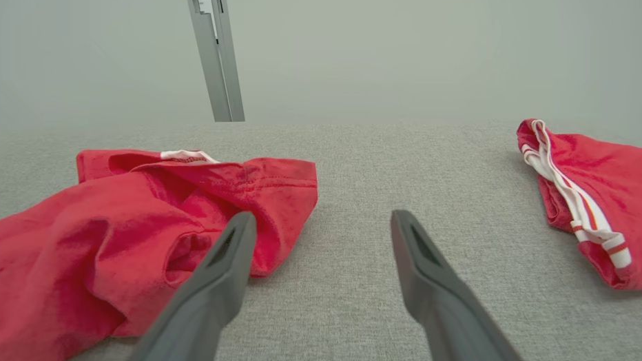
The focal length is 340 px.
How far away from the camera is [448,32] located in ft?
2.22

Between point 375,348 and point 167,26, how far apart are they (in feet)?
2.40

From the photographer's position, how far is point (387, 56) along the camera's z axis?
704 mm

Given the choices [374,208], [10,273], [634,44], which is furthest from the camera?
[634,44]

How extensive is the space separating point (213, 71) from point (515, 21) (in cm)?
61.0

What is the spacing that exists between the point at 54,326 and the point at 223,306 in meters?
0.13

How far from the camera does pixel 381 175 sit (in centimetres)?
32.4

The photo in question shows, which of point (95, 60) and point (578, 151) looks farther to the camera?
point (95, 60)

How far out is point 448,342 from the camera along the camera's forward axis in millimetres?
66

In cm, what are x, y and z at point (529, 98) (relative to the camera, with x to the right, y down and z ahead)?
(44.3, -17.3, 73.9)

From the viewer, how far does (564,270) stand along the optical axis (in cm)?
22.7

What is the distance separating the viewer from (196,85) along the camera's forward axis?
750mm

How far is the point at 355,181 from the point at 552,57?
62.4 cm

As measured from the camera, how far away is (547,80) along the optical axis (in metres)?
0.72

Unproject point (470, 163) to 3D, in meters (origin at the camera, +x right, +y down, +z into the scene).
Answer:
(0.148, -0.016, 0.342)

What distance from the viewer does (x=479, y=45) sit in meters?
0.69

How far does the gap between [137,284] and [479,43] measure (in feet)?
2.41

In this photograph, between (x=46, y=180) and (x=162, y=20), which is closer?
(x=46, y=180)

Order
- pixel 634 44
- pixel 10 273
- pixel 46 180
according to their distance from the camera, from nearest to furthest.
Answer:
pixel 10 273 < pixel 46 180 < pixel 634 44

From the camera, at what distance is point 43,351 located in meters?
0.15

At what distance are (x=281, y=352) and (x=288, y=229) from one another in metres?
0.07

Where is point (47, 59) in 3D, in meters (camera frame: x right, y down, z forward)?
(-0.607, -0.270, 0.727)
